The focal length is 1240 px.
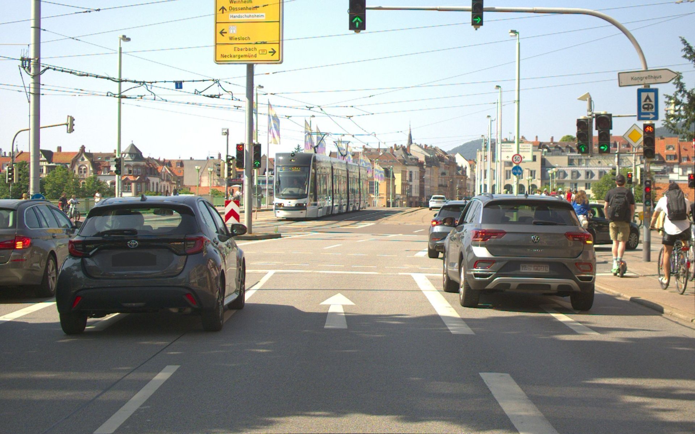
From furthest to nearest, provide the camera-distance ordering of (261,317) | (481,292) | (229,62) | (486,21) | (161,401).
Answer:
(229,62) → (486,21) → (481,292) → (261,317) → (161,401)

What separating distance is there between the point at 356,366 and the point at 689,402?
299 cm

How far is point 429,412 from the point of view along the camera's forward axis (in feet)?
28.5

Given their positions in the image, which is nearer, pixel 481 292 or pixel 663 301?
pixel 481 292

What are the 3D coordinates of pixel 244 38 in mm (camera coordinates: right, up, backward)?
(-3369, 5818, -41584)

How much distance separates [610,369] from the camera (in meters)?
11.0

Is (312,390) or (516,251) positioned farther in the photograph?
(516,251)

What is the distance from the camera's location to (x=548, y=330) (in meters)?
14.1

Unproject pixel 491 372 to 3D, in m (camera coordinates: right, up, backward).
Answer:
(1.26, -1.37, -10.69)

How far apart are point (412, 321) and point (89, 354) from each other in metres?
4.38

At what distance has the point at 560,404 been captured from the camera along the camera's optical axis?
357 inches

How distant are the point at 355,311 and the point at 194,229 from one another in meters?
3.79

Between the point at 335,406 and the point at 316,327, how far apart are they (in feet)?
16.5

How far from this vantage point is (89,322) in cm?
1270

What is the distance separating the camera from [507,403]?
9.00 metres

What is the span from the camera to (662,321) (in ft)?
50.8

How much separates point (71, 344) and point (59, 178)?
3675 cm

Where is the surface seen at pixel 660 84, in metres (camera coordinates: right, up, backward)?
(7.23, 2.93, -28.46)

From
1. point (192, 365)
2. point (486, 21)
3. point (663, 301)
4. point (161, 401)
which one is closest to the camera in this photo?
point (161, 401)

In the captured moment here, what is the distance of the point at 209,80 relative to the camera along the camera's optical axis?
4511 centimetres

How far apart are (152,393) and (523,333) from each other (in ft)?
17.8

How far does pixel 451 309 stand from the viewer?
640 inches

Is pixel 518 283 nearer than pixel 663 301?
Yes
